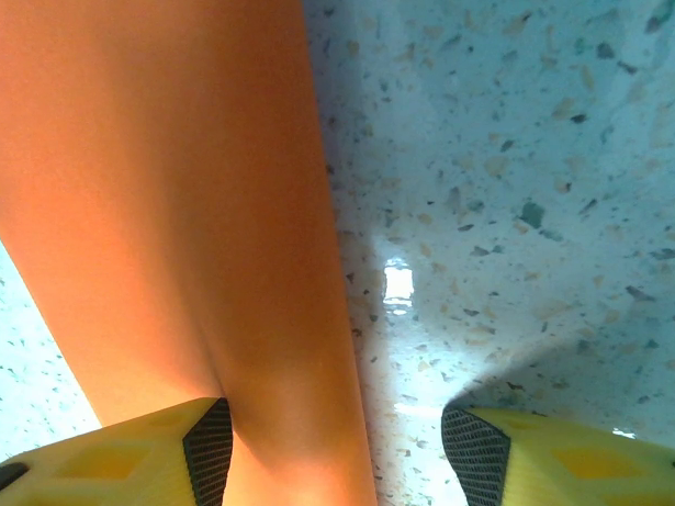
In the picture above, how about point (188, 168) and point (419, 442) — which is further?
point (419, 442)

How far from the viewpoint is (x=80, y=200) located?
3.44 inches

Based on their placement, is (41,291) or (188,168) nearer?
(188,168)

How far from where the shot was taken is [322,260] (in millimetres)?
76

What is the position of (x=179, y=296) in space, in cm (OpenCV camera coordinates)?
(-3.3, 0.9, 8.9)

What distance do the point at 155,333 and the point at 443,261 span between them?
0.222 ft

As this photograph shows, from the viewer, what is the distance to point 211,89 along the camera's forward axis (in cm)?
6.5

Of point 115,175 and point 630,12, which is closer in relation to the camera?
point 630,12

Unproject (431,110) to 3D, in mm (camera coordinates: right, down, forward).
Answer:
(14, -21, 62)

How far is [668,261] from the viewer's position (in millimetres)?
62

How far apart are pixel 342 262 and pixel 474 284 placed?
2.3cm

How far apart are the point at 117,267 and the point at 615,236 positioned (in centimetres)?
9.4

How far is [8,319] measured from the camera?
0.121 meters

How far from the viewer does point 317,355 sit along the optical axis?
82 millimetres

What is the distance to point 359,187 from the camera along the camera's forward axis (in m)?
0.071

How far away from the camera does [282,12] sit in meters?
0.059

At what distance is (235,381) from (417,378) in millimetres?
38

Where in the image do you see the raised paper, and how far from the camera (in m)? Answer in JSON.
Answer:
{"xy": [175, 212], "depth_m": 0.079}
